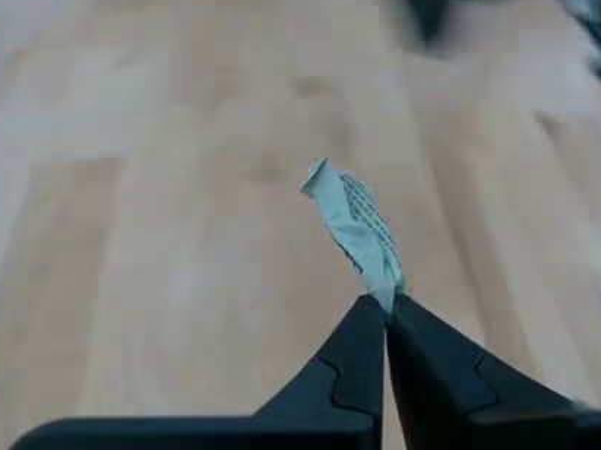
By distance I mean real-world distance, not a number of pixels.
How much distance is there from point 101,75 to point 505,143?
0.275 m

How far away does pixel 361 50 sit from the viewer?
1.186 feet

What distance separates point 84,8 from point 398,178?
27.6cm

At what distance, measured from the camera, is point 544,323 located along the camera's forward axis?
9.11 inches

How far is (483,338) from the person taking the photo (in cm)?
22.5

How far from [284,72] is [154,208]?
14.3 centimetres

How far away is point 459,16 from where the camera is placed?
40.1 centimetres

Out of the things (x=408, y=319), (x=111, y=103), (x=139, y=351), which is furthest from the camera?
(x=111, y=103)

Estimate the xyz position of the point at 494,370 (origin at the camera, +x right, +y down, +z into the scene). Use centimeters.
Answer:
(2.8, 2.1, 6.7)

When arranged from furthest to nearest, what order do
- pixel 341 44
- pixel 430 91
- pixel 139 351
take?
pixel 341 44
pixel 430 91
pixel 139 351

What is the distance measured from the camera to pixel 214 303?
0.759 ft

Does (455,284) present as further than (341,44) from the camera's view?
No

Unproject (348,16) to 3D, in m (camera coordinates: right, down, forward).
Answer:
(0.040, -0.172, 0.388)

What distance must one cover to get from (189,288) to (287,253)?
0.052 m

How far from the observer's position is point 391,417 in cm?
20.3

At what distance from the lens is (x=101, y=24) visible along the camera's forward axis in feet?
1.181

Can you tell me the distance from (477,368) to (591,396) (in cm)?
18.9

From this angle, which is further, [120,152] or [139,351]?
[120,152]

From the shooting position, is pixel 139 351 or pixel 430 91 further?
pixel 430 91

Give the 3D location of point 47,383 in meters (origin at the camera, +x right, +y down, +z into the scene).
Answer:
(-0.106, 0.067, 0.206)

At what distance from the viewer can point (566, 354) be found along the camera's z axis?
0.222 meters

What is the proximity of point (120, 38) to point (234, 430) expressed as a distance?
37.0 centimetres

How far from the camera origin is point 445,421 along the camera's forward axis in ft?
0.211
